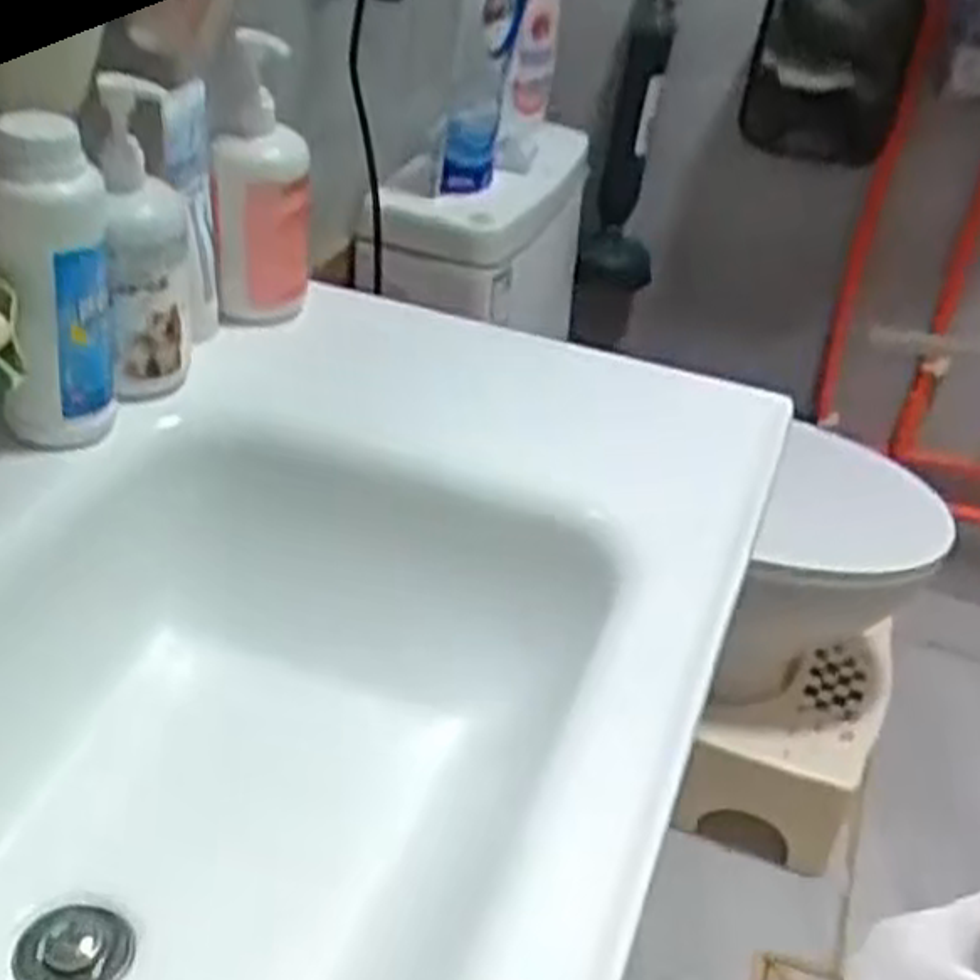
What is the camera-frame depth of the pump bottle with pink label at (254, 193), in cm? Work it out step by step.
Opposite edges: (261, 30), (260, 325)
Physical size parallel to the image plane ≈ 19.9 cm
Size in pixels = √((261 − 260)² + (325 − 30)²) = 295 px
Focal length ≈ 1210 px
Distance = focal length × physical size ÷ size in pixels = 1210 × 19.9 ÷ 295 = 81.6 cm
